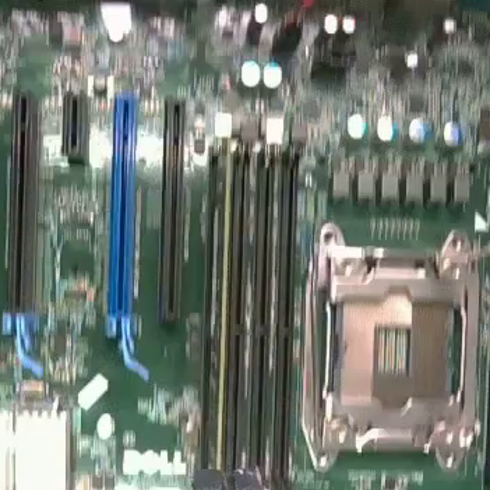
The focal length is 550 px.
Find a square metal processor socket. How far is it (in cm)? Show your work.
Location: (391, 328)
Endpoints: (389, 449), (391, 250)
Size in pixels = √((391 − 389)² + (449 − 250)²) = 199 px
Actual size ≈ 8.5 cm
Distance = focal length × actual size ÷ size in pixels = 550 × 8.5 ÷ 199 = 23.5 cm
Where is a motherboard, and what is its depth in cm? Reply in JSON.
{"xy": [224, 211], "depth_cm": 23.1}
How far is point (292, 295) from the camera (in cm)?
23.1
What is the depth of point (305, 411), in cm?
23.3
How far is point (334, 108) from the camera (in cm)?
23.4
